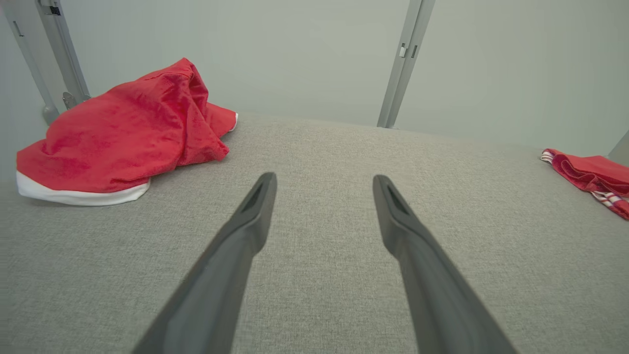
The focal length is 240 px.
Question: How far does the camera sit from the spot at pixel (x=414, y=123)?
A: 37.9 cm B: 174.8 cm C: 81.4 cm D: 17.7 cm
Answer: C

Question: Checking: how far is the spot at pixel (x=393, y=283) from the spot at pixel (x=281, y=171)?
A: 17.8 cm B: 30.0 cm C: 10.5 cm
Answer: A

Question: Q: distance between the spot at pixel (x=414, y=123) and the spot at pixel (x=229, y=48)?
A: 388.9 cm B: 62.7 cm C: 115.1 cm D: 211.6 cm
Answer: B

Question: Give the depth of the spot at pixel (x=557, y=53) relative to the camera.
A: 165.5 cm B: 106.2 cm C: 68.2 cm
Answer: C

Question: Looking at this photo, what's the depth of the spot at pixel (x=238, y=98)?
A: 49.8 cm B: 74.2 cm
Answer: B

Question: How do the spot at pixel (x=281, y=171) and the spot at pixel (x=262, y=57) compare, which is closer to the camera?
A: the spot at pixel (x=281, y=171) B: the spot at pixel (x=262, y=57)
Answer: A

